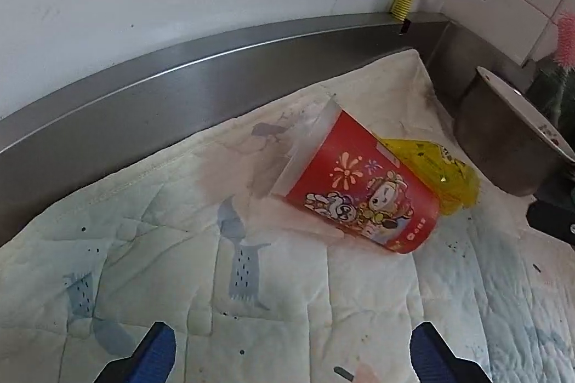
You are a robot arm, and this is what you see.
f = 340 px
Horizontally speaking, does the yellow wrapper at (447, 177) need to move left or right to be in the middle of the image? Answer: left
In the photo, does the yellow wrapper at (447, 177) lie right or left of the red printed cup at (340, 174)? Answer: right
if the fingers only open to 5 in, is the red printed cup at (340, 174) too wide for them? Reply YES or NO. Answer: NO
